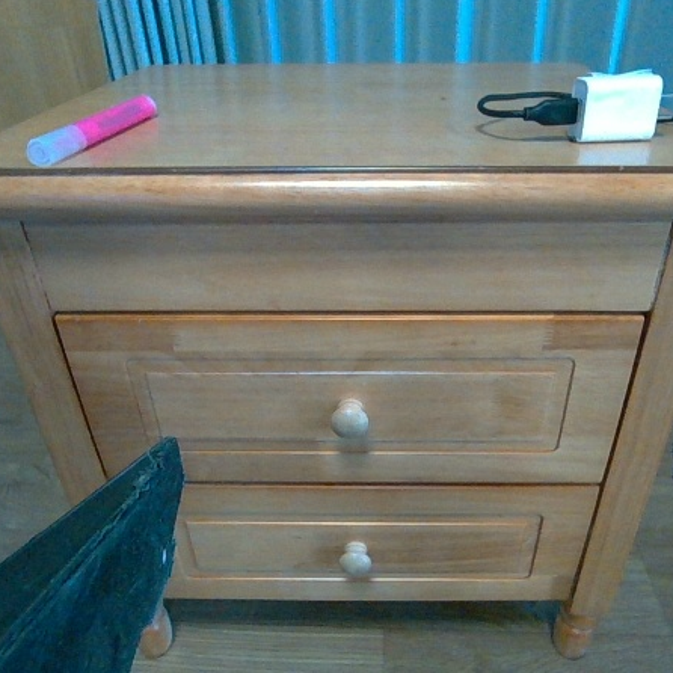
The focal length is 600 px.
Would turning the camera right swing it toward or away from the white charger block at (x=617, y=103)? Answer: toward
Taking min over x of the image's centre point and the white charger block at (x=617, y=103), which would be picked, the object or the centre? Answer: the centre
